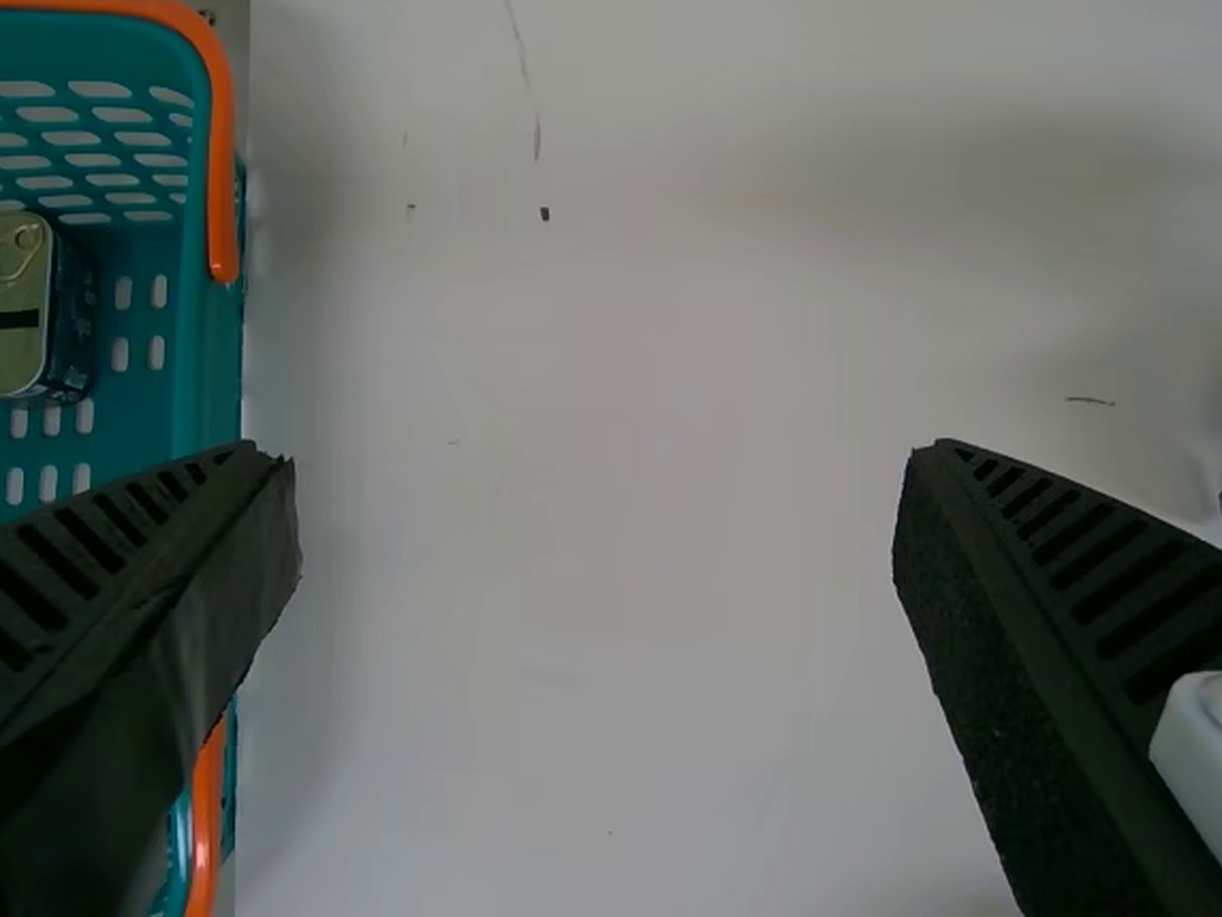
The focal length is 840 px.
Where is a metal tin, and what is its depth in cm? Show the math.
Location: (35, 285)
Edge pixels: (33, 214), (33, 396)
Apparent size = 396 - 214 = 182 px
Real size ≈ 9.8 cm
Depth = focal length * real size / apparent size = 840 * 9.8 / 182 = 45.2 cm
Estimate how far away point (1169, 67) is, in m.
0.408
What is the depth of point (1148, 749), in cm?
6.7
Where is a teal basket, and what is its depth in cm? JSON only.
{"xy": [90, 105], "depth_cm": 37.5}
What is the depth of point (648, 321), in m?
0.364
